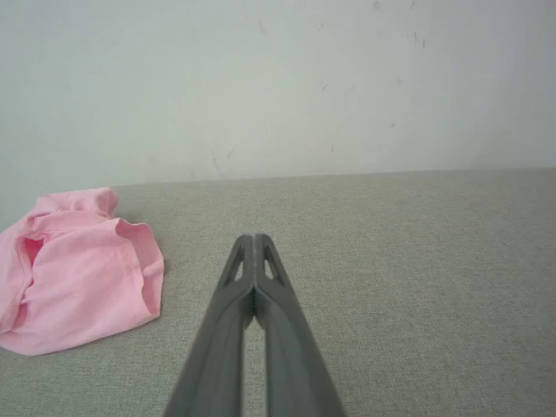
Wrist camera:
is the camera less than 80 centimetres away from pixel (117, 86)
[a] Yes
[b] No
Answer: a
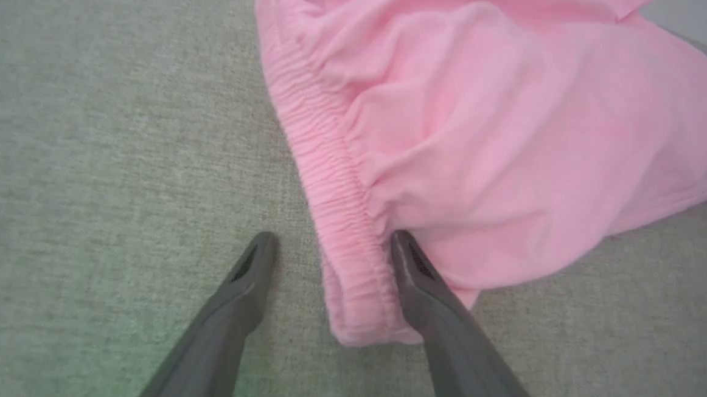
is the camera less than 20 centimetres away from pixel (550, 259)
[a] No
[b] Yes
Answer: b
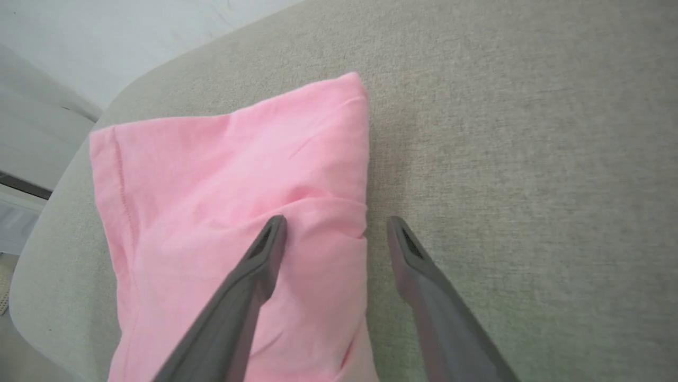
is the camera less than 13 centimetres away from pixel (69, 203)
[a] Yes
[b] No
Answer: b
